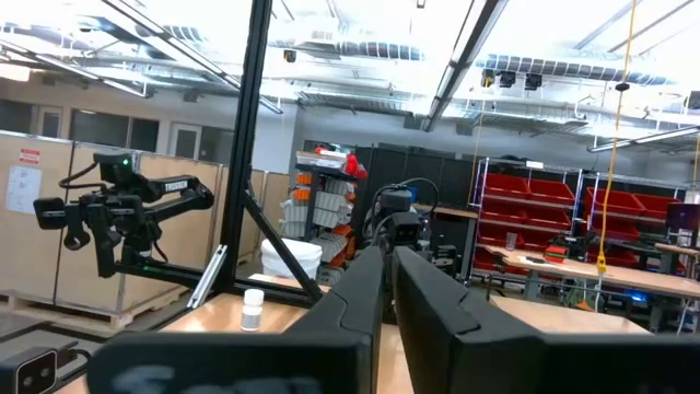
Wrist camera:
### The surface at (394, 162) vs the surface at (323, 258): how much deeper into the scene is the first (metres)? Just the number.
1.23

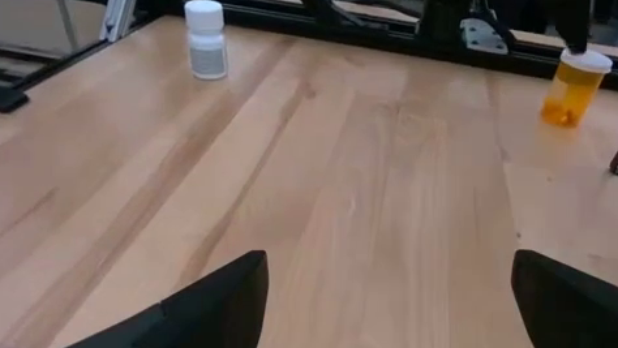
### The surface at (129, 61) vs the surface at (50, 214): how much deeper into the scene is the first (metres)? Just the number.
0.18

